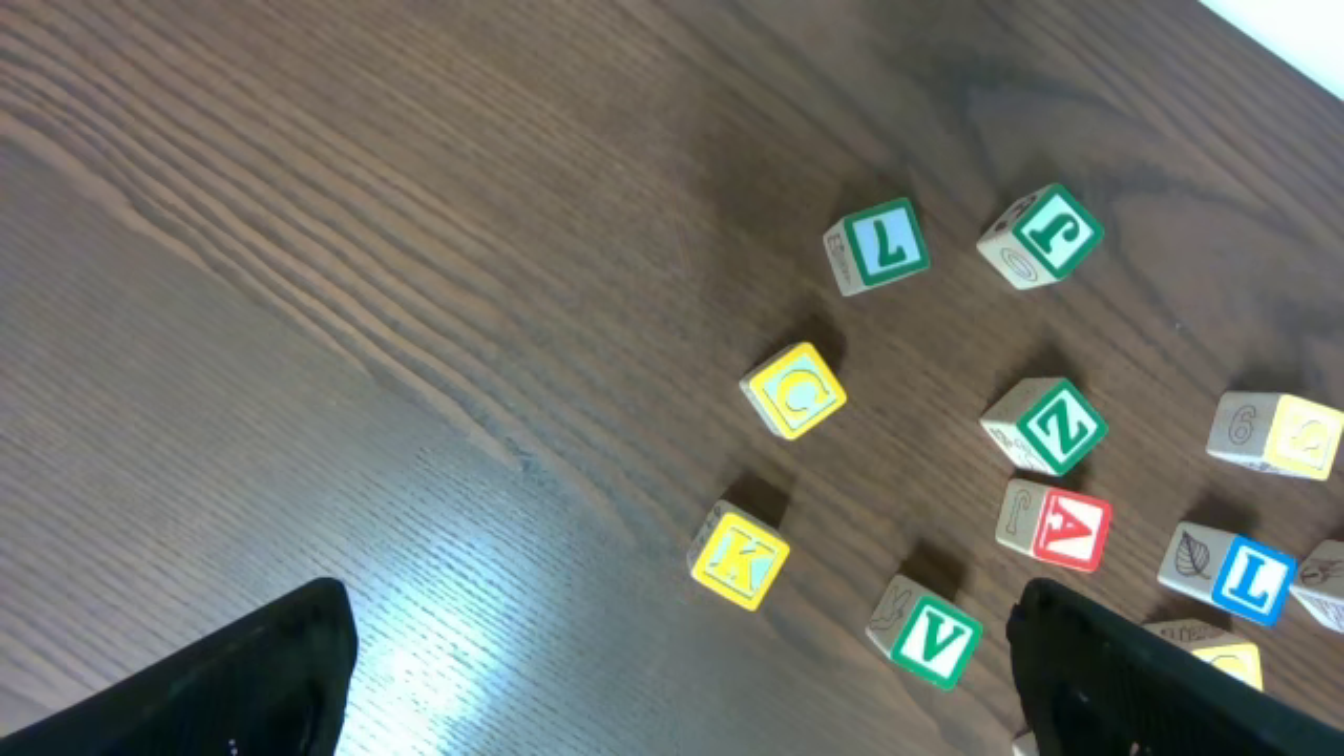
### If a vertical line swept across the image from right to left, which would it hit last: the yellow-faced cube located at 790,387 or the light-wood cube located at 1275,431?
The yellow-faced cube

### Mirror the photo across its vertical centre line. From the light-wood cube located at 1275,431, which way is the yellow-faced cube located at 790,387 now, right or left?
Right

